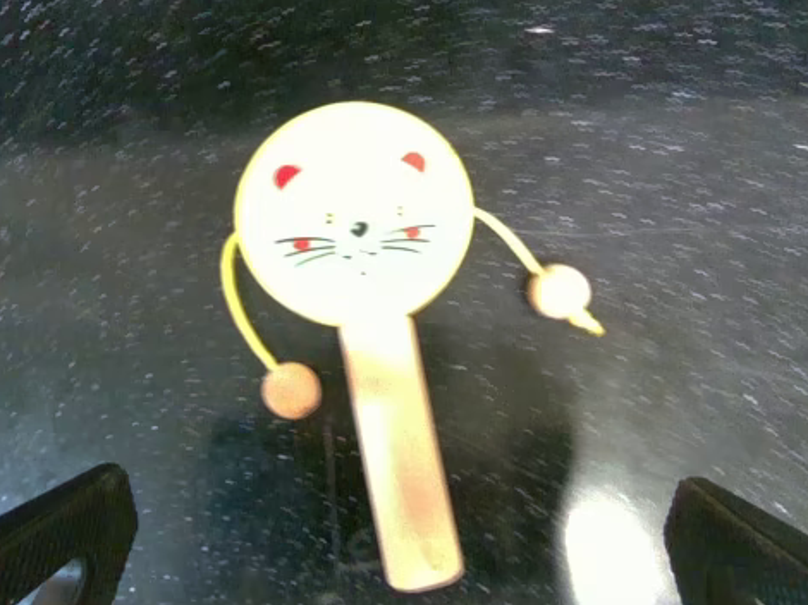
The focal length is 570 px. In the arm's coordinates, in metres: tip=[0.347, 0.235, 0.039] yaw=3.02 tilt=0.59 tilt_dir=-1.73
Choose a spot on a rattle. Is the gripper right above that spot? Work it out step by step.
Rattle: at (356, 210)
Where the gripper would land: (402, 479)
Offset right in the image: about -0.010 m
Offset up in the image: about 0.050 m
Image right, in the arm's axes = (cos(yaw), sin(yaw)) = (cos(3.02), sin(3.02)) = (-0.993, 0.121)
Image up, in the arm's axes = (-sin(yaw), cos(yaw)) = (-0.121, -0.993)
Move = offset right * image right + offset up * image up = -0.010 * (-0.993, 0.121) + 0.050 * (-0.121, -0.993) = (0.004, -0.051) m
Target = tip + move = (0.347, 0.235) + (0.004, -0.051) = (0.351, 0.184) m
Distance to move = sqrt(0.004^2 + (-0.051)^2) = 0.051 m
Lined up (within 0.02 m)? 0.051 >= 0.02, so no
